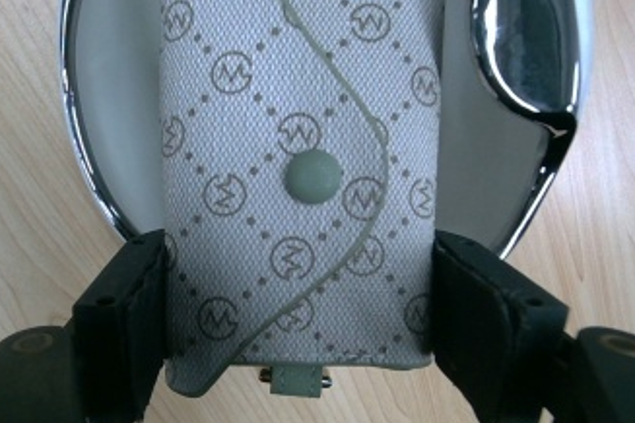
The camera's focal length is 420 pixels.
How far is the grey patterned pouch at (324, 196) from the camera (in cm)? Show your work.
True size ≈ 5.3 cm
Edge pixels: (166, 196), (432, 196)
Size in the image = 432 − 166 = 266 px
Distance = focal length × true size / size in the image = 420 × 5.3 / 266 = 8.4 cm
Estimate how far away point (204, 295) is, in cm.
8.6
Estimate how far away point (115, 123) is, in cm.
11.6
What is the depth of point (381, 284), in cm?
8.5
